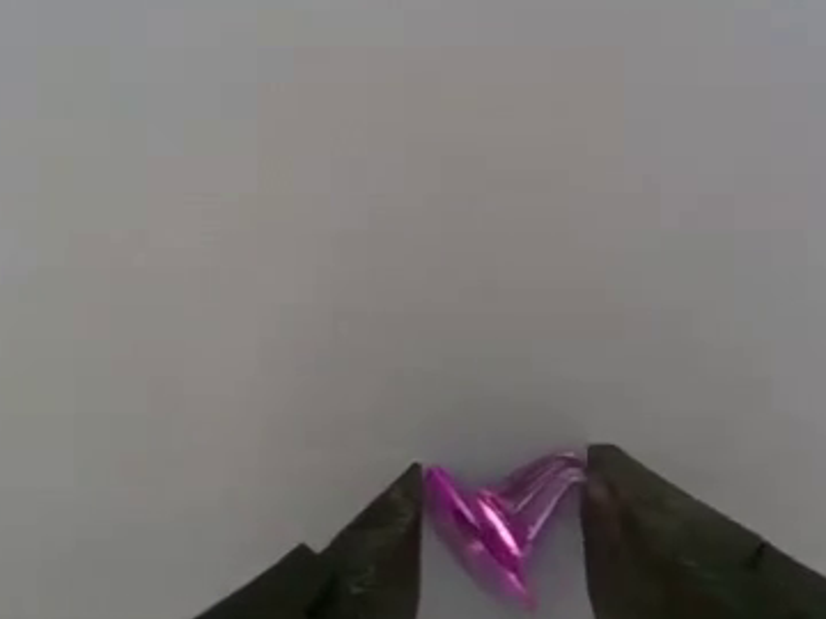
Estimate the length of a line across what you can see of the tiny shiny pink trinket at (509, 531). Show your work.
Real size ≈ 1.7 cm
Edges: (504, 480), (518, 604)
Size in pixels = √((518 − 504)² + (604 − 480)²) = 125 px
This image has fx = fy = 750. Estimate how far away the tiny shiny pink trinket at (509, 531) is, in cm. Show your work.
Distance from the camera = focal length × real size ÷ size in pixels = 750 × 1.7 ÷ 125 = 10.2 cm
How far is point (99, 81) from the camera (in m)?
0.11
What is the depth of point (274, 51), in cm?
10.9
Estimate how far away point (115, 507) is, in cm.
10.4
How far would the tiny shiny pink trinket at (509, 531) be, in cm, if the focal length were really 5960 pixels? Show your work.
Distance from the camera = focal length × real size ÷ size in pixels = 5960 × 1.7 ÷ 125 = 81.1 cm
